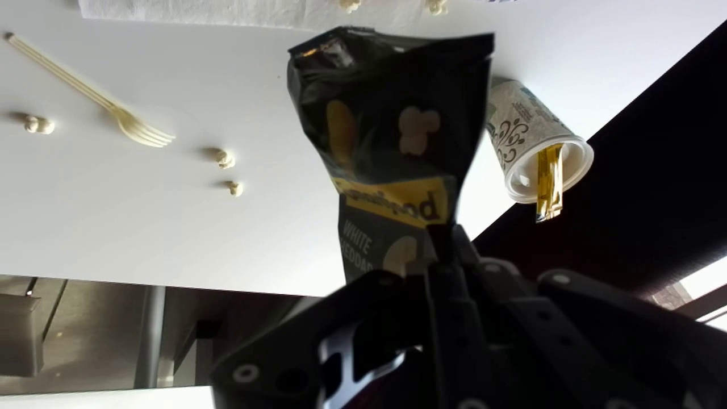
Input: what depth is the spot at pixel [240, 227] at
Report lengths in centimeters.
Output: 59.2 cm from the camera.
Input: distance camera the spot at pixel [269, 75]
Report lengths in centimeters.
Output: 41.2 cm or so.
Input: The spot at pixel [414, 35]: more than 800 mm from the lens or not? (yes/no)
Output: no
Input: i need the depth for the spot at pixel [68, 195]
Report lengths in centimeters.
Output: Its depth is about 48.1 cm.
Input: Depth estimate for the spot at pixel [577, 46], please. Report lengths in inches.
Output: It's roughly 18.1 in from the lens.
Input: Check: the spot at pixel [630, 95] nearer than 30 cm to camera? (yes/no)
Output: no
